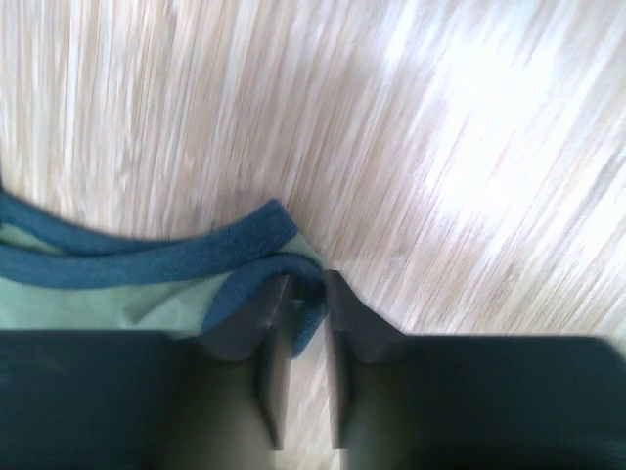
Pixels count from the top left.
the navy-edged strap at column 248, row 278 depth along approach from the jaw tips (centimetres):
0.6
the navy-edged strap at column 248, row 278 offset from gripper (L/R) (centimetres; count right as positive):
-2.5
